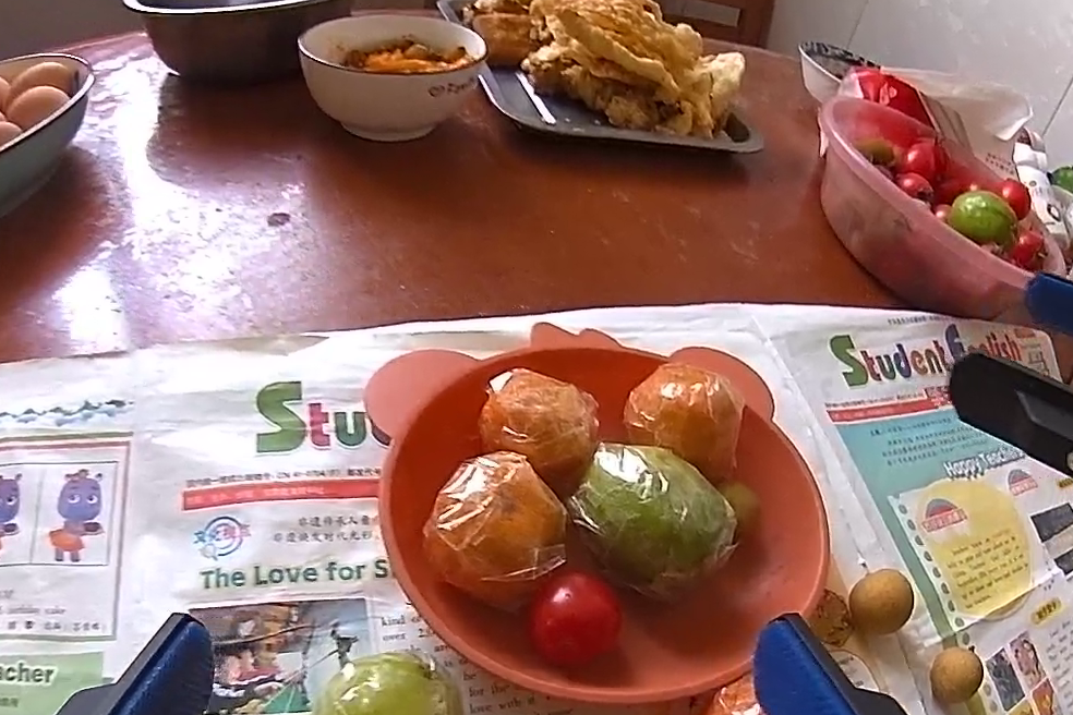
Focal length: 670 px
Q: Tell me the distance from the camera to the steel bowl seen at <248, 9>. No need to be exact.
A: Depth: 342 mm.
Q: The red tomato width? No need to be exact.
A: 29 mm, roughly.
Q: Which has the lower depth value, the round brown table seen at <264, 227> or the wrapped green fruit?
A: Closer: the wrapped green fruit
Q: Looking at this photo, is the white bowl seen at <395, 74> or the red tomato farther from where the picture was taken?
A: The white bowl lies farther out.
